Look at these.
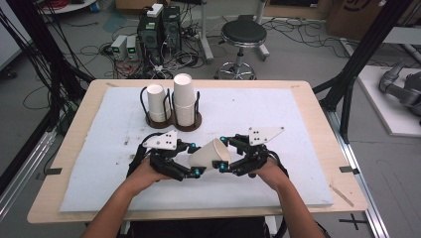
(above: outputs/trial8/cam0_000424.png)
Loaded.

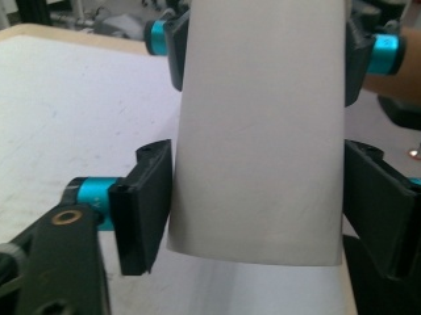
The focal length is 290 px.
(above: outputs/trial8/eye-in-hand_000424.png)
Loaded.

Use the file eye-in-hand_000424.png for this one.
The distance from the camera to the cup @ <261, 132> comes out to 8.8cm.
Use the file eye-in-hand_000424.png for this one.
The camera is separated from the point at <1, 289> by 6.4cm.
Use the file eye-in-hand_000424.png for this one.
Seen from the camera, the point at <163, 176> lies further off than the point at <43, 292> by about 4.1cm.
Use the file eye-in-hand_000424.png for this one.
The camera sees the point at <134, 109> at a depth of 36.1cm.
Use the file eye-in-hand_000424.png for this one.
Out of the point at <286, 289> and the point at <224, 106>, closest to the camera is the point at <224, 106>.
